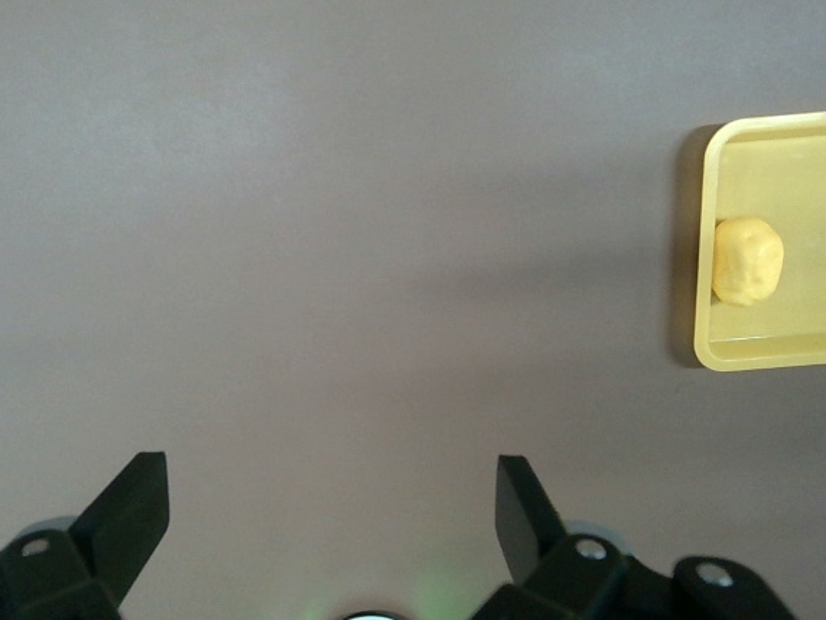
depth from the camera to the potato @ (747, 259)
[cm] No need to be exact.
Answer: Estimated at 55 cm.
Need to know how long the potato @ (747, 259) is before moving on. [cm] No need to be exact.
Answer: Around 9 cm long.
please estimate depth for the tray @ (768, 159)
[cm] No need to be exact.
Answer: The depth is 57 cm.
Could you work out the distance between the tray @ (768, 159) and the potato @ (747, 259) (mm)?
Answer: My estimate is 108 mm.
